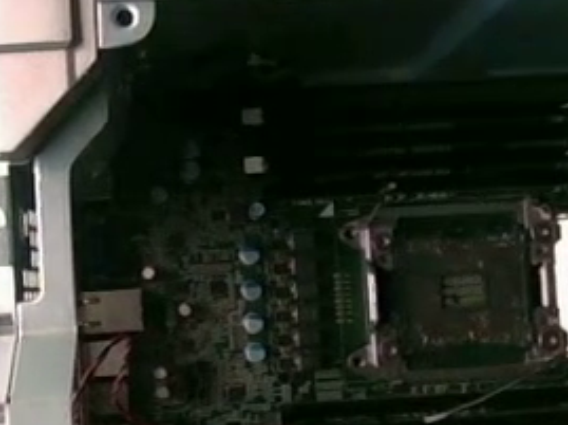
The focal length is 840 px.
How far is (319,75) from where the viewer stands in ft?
1.176

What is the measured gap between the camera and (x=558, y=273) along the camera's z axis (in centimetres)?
36.7

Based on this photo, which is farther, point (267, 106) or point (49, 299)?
point (267, 106)

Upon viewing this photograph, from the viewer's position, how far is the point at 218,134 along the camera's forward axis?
359 mm

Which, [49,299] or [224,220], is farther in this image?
[224,220]

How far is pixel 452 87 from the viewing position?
377 millimetres

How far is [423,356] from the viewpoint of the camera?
36.4cm

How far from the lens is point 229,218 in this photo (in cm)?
36.1

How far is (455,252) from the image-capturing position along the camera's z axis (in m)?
0.369

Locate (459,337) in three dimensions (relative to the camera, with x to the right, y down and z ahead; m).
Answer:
(0.075, 0.054, 0.365)

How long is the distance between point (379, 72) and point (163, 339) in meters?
0.146

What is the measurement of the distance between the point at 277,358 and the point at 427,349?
0.211ft

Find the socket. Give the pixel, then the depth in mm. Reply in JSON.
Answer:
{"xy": [459, 292], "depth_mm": 368}

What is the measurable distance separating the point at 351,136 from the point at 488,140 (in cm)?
6.0

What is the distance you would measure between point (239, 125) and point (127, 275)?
0.079m

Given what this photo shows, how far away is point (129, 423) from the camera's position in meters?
0.339

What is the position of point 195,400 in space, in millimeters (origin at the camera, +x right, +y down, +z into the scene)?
(-38, 80, 352)

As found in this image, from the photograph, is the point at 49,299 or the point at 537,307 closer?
the point at 49,299
